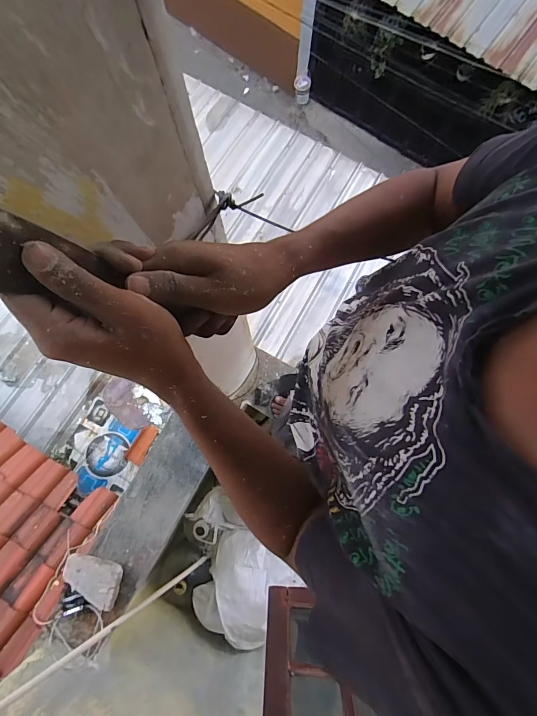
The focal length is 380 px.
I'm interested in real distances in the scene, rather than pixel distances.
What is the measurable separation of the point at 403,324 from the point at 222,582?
1.91 meters

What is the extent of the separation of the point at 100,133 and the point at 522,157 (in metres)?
0.31

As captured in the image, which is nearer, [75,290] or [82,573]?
[75,290]

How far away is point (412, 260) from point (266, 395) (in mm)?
1197

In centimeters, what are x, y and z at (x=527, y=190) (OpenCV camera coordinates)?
(16.9, -10.9, 24.8)

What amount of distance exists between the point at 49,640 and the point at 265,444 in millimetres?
1533

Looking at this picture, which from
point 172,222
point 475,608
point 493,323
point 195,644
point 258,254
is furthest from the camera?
point 195,644

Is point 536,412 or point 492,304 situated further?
point 492,304

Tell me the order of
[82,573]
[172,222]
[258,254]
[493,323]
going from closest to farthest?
[493,323], [258,254], [172,222], [82,573]

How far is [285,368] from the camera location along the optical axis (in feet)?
5.24

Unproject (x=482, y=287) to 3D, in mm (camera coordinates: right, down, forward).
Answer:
(136, -45, 243)

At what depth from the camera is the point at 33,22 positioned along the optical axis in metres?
0.17

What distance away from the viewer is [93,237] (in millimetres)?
274

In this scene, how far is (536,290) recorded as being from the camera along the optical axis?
212 millimetres

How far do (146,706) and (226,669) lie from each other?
1.347ft

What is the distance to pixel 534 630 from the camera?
16.6cm

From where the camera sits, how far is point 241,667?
1666 mm

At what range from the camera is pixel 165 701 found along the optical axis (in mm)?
1361

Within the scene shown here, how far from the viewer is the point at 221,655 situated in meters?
1.71

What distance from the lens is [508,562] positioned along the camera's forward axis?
0.589 feet

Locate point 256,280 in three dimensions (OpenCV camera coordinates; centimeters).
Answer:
(-0.9, -5.7, 28.3)

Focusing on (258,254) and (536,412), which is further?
(258,254)
